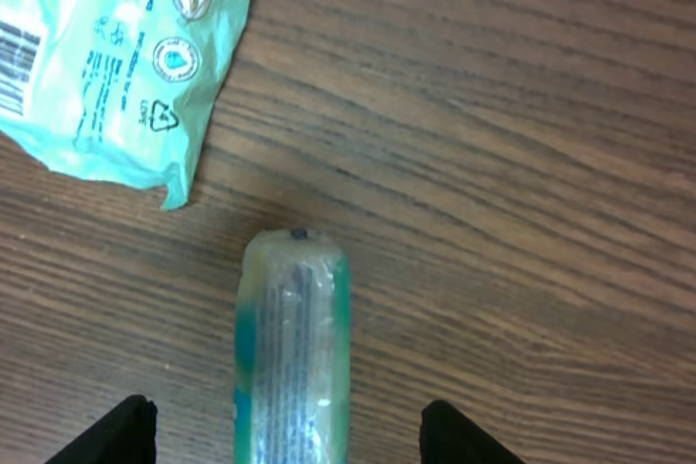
Splitting the image down the middle and listing items per half, on which half's list, right or left, does the Pantree pouch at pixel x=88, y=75 not appear? right
If a tool sits on the right side of the Pantree pouch in the camera's view and pushes it sideways, will the Pantree pouch move away from the gripper? yes
The barcode sits toward which compass direction, east or west, if this photo was taken with the camera level and looking north? west
Panning which way, left or right, would carry the barcode out of view before it ever reaches the centre? right
